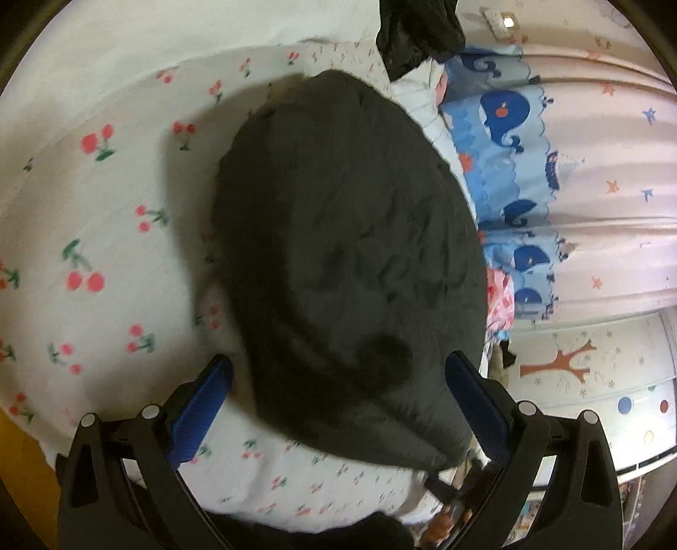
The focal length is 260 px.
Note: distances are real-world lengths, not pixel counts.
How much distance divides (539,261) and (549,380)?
94.6cm

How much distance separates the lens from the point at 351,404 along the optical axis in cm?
10.2

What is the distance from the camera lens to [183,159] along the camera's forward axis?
85 mm

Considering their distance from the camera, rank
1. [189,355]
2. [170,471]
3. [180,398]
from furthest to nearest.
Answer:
[189,355], [180,398], [170,471]

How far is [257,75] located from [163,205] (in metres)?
0.10

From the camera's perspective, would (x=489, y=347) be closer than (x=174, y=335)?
No

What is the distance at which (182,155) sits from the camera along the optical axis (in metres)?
0.08

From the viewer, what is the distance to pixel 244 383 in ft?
0.38

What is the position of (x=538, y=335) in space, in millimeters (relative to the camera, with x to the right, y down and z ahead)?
(1537, 401, 1559)

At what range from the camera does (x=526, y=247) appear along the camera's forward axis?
105.8 cm

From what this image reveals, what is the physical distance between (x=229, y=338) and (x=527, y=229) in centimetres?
140.6

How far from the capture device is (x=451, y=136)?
0.90 m

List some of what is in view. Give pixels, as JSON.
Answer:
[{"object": "curtain", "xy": [593, 169]}, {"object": "bedsheet", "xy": [106, 254]}]

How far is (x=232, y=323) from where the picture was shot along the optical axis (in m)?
0.11

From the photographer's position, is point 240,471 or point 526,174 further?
point 526,174

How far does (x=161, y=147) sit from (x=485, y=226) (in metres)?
1.44

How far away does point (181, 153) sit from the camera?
0.273 ft

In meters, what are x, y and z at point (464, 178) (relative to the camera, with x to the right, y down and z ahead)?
(0.564, -0.476, 1.016)
